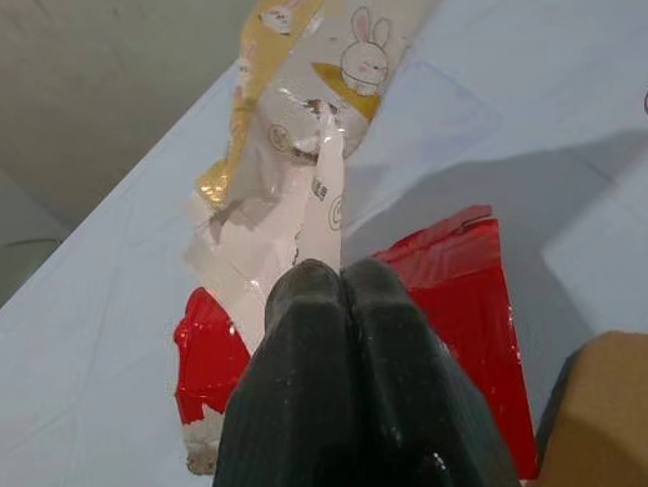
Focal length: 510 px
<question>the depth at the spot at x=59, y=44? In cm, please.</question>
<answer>~92.5 cm</answer>
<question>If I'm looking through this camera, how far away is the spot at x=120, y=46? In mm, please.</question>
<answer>~868 mm</answer>
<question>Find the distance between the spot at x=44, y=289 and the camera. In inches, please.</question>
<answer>~13.4 in</answer>
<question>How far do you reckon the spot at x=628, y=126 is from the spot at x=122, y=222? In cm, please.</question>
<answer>~30.6 cm</answer>
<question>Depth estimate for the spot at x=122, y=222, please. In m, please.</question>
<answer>~0.356 m</answer>
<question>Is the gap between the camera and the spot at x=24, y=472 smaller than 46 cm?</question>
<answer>Yes</answer>
